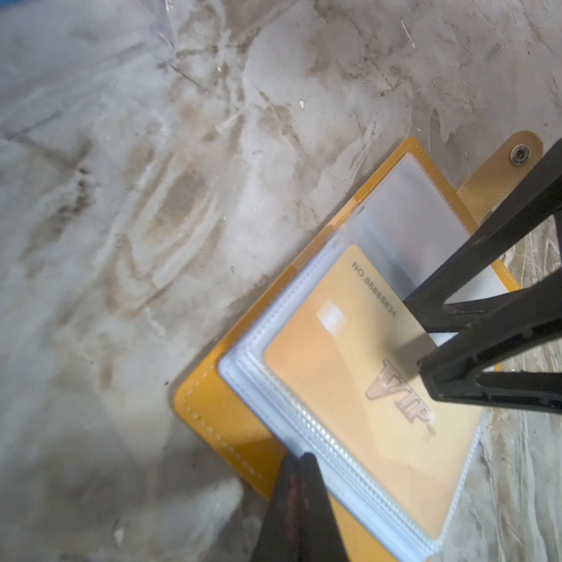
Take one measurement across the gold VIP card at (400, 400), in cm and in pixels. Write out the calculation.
True span: about 8.4 cm
Endpoints: (306, 299), (463, 467)
Span in the image = sqrt((463 - 306)^2 + (467 - 299)^2) = 230 px
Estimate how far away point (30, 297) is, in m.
0.08
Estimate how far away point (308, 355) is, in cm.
9.8
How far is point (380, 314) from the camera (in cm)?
11.5
